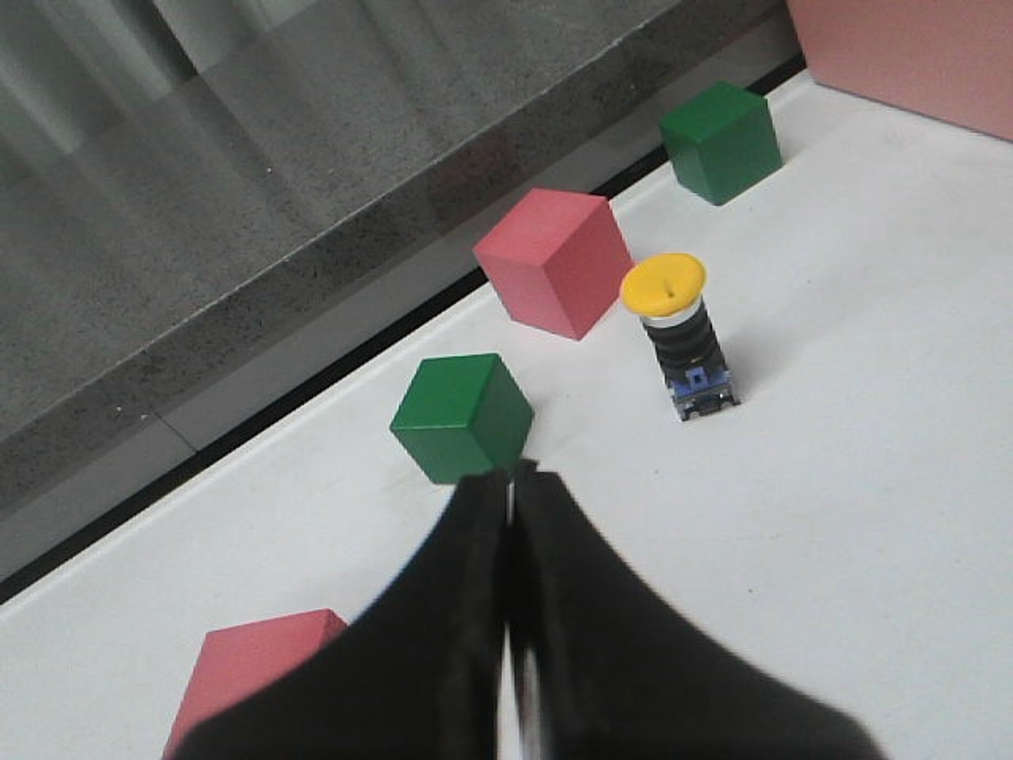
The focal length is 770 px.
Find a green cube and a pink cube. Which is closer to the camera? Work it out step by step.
Green cube: pixel (462, 420), depth ~ 37.3 cm
Pink cube: pixel (554, 260), depth ~ 42.4 cm
Compare the depths: 37.3 < 42.4
Answer: green cube
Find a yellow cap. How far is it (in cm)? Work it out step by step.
Pixel: (662, 285)
Opposite edges: (621, 285), (701, 285)
Span in pixels = 701 - 621 = 80 px
Real span ~ 3.6 cm
Depth = focal length * real span / span in pixels = 770 * 3.6 / 80 = 34.6 cm
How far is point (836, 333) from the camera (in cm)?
37.5
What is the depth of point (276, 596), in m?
0.42
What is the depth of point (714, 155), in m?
0.47
